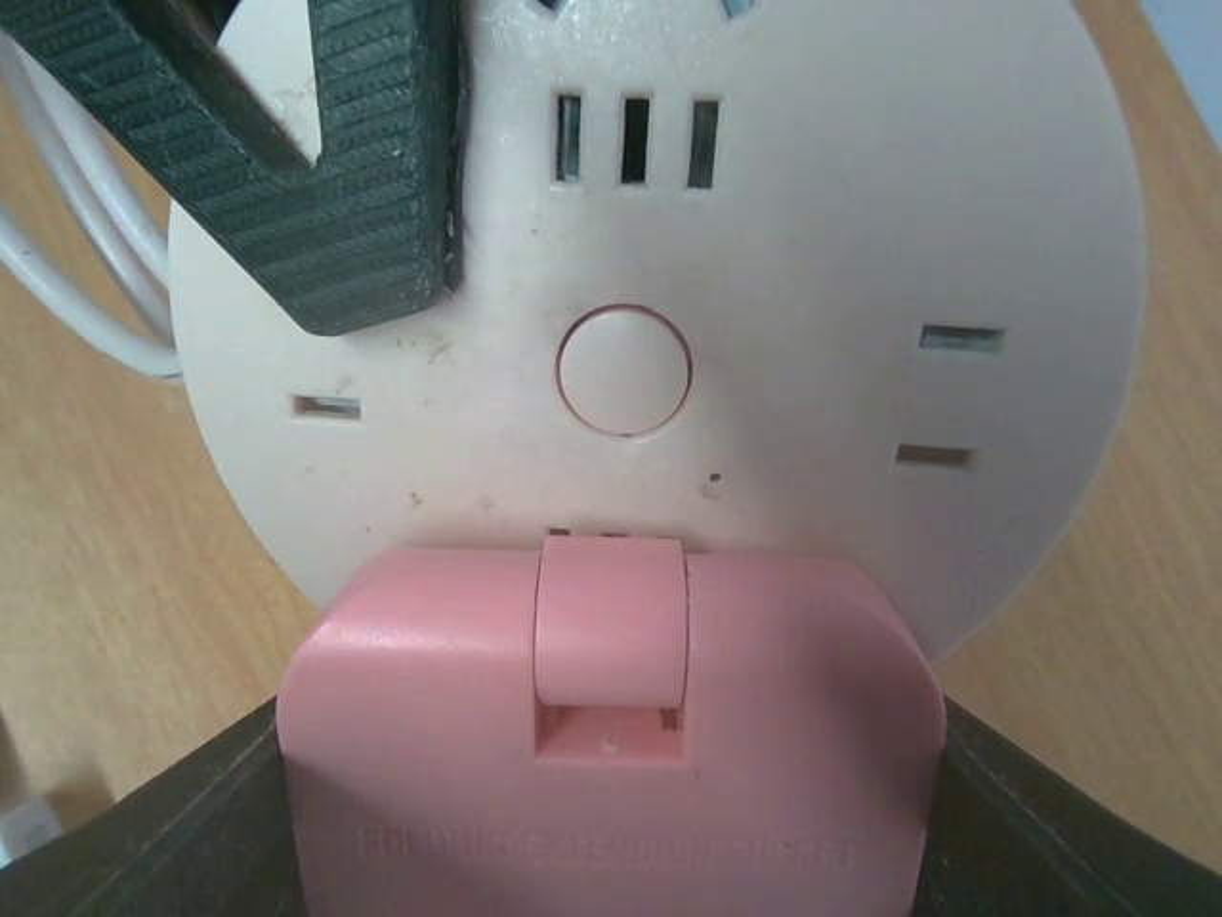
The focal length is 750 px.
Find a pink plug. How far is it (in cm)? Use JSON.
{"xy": [611, 765], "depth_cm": 6.9}
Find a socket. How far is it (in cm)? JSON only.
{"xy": [764, 285], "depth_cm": 7.2}
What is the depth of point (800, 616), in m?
0.069
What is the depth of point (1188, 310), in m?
0.361
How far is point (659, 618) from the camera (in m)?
0.069
